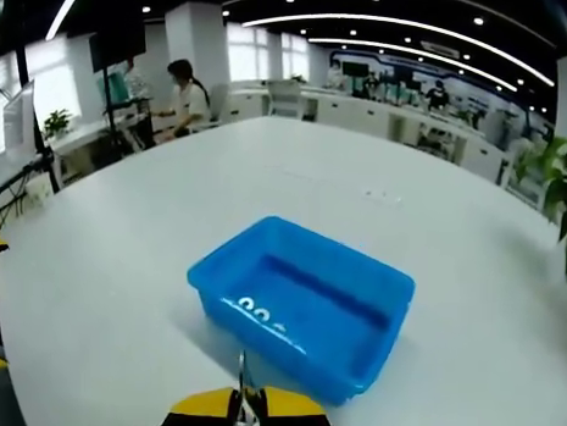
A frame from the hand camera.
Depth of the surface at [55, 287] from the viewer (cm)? 23.0 centimeters
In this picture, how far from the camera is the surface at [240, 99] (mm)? 3207 millimeters
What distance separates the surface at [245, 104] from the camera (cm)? 319.5 centimeters
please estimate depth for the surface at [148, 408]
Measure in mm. 135 millimeters
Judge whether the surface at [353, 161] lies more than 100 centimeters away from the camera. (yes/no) No
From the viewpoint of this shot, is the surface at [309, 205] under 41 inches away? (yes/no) Yes
